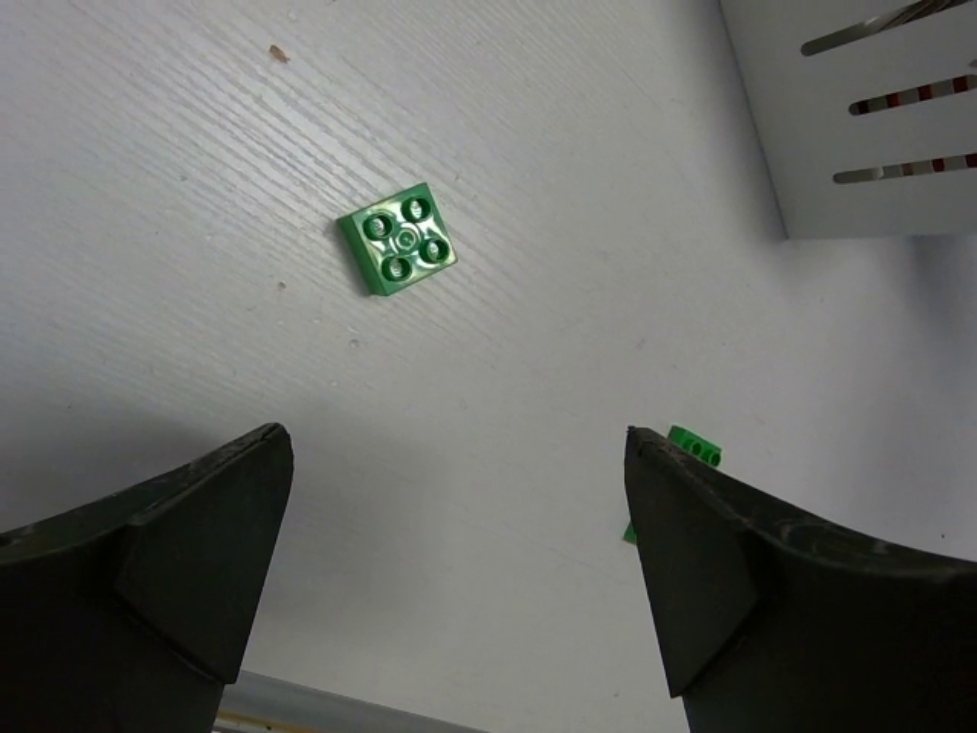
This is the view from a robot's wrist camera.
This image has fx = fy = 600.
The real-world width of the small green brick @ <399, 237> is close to 1.3 in.
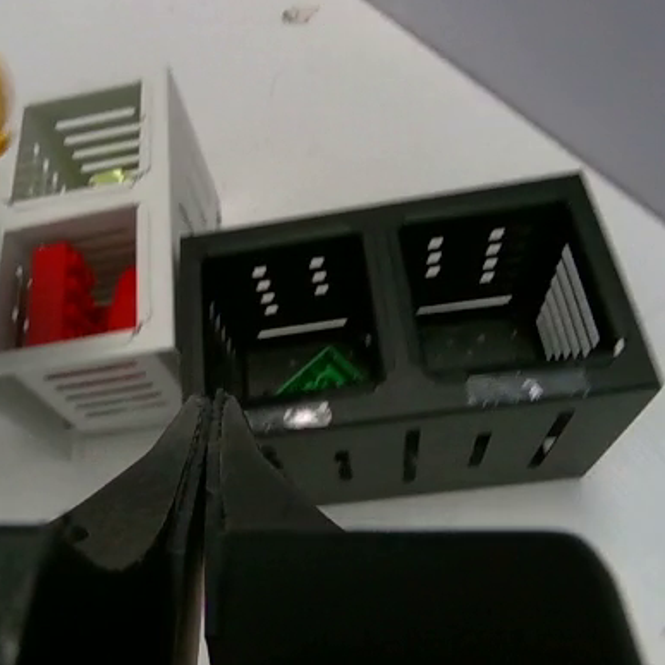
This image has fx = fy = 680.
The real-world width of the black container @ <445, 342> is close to 7.2 in.
